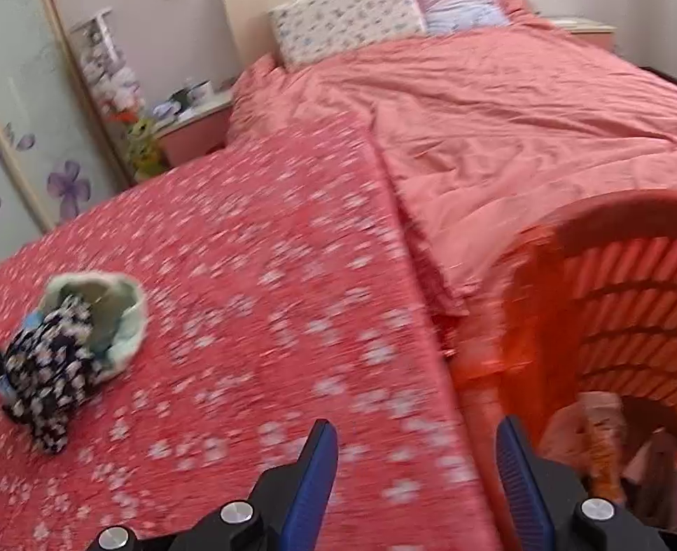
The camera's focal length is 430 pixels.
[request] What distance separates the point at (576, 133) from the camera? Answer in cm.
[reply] roughly 82.7 cm
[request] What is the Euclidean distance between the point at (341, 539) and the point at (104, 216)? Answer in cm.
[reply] roughly 44.0 cm
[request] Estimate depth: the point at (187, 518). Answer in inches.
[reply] roughly 6.1 in
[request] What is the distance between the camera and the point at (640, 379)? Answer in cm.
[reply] roughly 31.9 cm
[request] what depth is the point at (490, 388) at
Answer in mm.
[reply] roughly 171 mm
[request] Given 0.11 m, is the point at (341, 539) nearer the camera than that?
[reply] no
